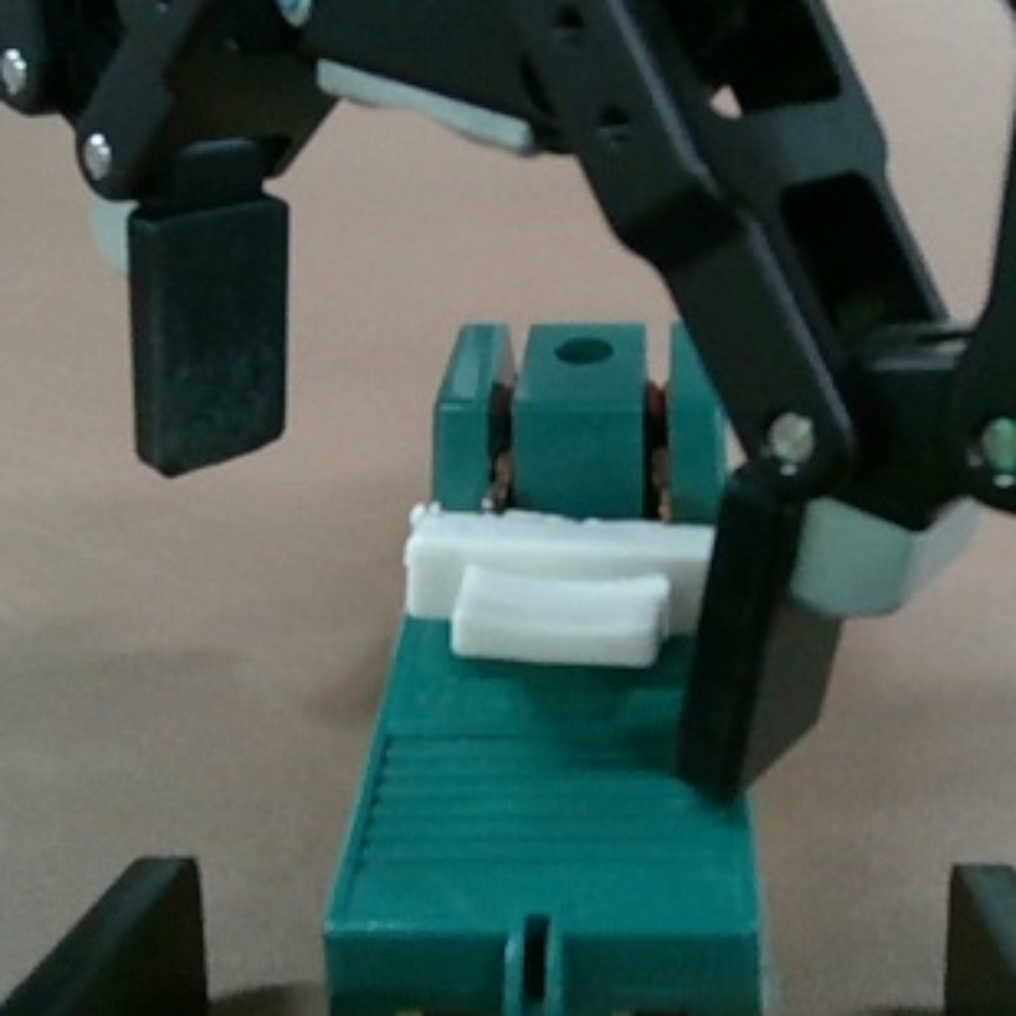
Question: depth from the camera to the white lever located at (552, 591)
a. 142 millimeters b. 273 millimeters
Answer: a. 142 millimeters

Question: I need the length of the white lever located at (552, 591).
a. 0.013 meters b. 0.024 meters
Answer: b. 0.024 meters

